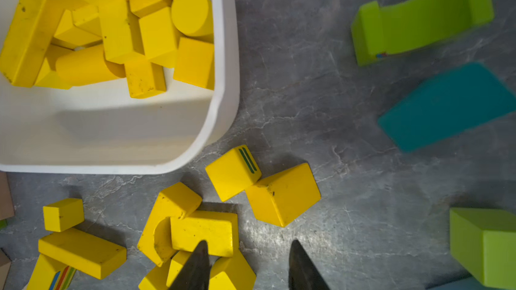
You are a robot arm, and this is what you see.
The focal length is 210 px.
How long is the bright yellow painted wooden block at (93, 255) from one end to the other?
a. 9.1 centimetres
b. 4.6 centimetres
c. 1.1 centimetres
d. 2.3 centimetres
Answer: a
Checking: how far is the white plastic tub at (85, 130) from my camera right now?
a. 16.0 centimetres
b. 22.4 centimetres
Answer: b
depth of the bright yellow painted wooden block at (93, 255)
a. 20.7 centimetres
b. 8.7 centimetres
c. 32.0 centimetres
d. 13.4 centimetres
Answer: a
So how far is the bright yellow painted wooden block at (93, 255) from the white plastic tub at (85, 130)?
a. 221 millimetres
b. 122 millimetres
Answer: b
